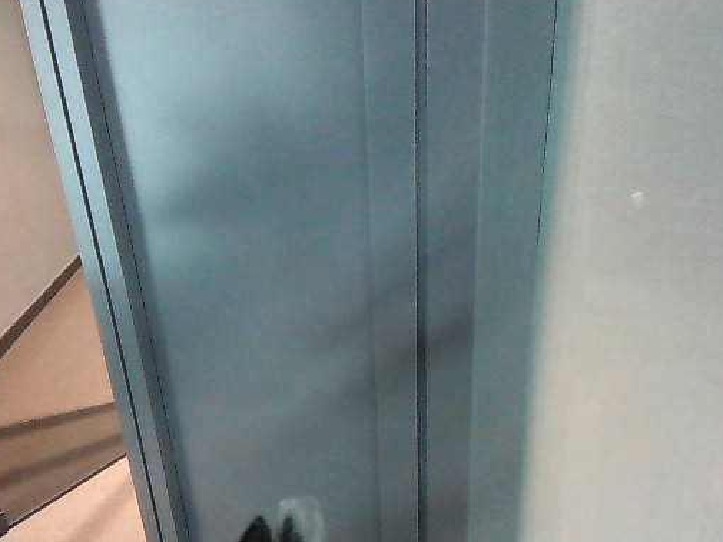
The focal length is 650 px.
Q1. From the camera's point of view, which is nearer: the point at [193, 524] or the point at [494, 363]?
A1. It's the point at [494, 363].

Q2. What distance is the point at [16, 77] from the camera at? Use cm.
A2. 224.8cm.

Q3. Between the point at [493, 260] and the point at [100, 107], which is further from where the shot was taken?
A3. That would be the point at [100, 107].

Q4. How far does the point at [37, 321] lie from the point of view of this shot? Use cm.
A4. Roughly 251.3cm from the viewpoint.

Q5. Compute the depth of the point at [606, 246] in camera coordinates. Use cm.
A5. It's 26.9cm away.

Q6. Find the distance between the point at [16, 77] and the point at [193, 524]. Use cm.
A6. About 220.1cm.

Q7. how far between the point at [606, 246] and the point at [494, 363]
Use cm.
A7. Roughly 7.6cm.

